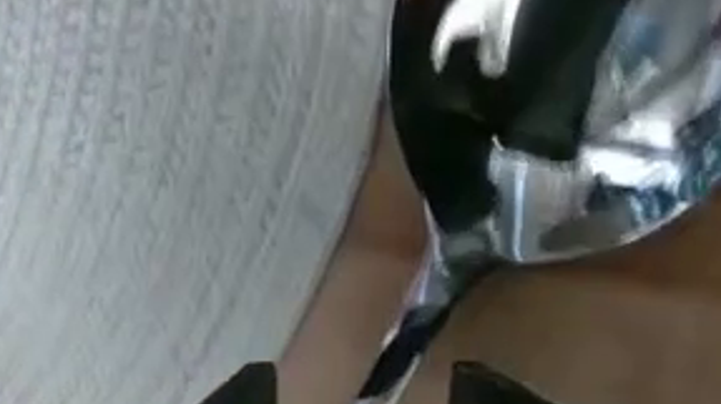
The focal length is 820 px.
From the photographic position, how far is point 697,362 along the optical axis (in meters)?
0.104

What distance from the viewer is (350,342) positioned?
12.3cm

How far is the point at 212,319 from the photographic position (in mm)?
130

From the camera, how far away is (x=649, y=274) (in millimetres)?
104

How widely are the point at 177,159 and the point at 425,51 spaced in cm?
4.7

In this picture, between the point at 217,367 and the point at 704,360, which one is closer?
the point at 704,360

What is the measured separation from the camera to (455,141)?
0.323 feet

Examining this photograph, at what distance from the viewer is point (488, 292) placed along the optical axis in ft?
0.370

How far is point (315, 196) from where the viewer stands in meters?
0.118

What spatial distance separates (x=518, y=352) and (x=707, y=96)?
1.68 inches

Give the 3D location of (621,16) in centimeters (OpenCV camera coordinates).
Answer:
(2.7, -1.9, 8.8)

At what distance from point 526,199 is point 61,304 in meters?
0.087

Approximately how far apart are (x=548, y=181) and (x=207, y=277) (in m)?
0.058

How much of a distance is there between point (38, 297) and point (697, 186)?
0.360ft

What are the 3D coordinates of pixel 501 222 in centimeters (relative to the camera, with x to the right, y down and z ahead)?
(1.6, 0.3, 9.9)

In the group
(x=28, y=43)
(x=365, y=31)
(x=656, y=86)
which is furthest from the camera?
(x=28, y=43)

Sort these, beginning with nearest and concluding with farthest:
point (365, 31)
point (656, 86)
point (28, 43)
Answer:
point (656, 86)
point (365, 31)
point (28, 43)

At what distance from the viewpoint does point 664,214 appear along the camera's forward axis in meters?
0.092

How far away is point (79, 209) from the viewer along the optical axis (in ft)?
0.446

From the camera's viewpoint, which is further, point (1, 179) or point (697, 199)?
point (1, 179)

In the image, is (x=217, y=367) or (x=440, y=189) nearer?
(x=440, y=189)

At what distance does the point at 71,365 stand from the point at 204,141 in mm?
53

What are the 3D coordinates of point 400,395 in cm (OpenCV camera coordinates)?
(0.6, 2.9, 12.2)
